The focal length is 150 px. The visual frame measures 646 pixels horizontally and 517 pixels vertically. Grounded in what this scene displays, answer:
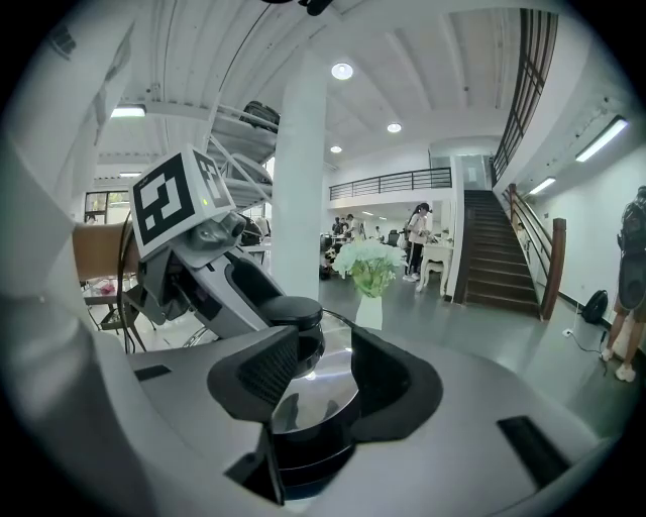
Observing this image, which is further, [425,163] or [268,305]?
[425,163]

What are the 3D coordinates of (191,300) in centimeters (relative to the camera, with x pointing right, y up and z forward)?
(-10.5, -3.7, 9.5)

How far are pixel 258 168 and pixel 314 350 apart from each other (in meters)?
1.278

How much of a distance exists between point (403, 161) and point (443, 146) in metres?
1.914

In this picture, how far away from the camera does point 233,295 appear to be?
4.28 inches

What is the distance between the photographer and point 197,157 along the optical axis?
0.307ft

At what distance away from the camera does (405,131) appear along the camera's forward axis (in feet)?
16.561

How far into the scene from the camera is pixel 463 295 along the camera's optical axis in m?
1.630

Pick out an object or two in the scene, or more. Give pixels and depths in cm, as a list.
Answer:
- white column [303, 191]: 88.8 cm
- black handle [293, 310]: 14.8 cm

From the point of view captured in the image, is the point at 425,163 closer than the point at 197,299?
No

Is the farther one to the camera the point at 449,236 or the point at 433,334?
the point at 449,236

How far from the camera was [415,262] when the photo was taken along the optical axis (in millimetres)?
2846

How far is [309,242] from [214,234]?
0.843 meters

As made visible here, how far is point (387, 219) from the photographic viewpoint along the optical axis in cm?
666.4

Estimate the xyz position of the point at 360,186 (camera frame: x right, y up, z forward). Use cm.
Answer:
(178.2, 329.2, 705.2)

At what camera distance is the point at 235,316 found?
0.098 metres

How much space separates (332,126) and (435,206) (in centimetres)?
545.3

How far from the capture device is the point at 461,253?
164.5 centimetres
